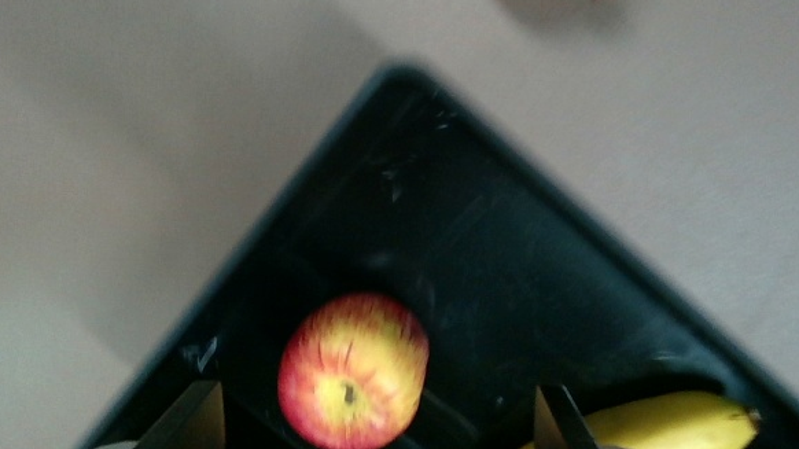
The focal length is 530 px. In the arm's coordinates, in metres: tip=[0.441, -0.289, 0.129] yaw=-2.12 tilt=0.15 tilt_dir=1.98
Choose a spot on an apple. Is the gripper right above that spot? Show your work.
Apple: at (354, 360)
Where the gripper would land: (415, 273)
Gap right in the image: about -0.022 m
Gap up in the image: about -0.018 m
Image right, in the arm's axes = (cos(yaw), sin(yaw)) = (cos(-2.12), sin(-2.12)) = (-0.522, -0.853)
Image up, in the arm's axes = (-sin(yaw), cos(yaw)) = (0.853, -0.522)
Move = gap right * image right + gap up * image up = -0.022 * (-0.522, -0.853) + (-0.018) * (0.853, -0.522) = (-0.004, 0.028) m
Goal = tip + move = (0.441, -0.289) + (-0.004, 0.028) = (0.437, -0.261) m
Length of the move = sqrt((-0.004)^2 + 0.028^2) = 0.028 m
Lined up (within 0.02 m)? 0.028 >= 0.02, so no
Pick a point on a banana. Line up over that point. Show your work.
Banana: at (689, 431)
Where the gripper would land: (415, 273)
Gap right in the image: about 0.141 m
Gap up in the image: about -0.071 m
Image right, in the arm's axes = (cos(yaw), sin(yaw)) = (cos(-2.12), sin(-2.12)) = (-0.522, -0.853)
Image up, in the arm's axes = (-sin(yaw), cos(yaw)) = (0.853, -0.522)
Move = gap right * image right + gap up * image up = 0.141 * (-0.522, -0.853) + (-0.071) * (0.853, -0.522) = (-0.134, -0.083) m
Goal = tip + move = (0.441, -0.289) + (-0.134, -0.083) = (0.307, -0.372) m
Length of the move = sqrt((-0.134)^2 + (-0.083)^2) = 0.158 m
Already lined up (within 0.02 m)? 0.158 >= 0.02, so no
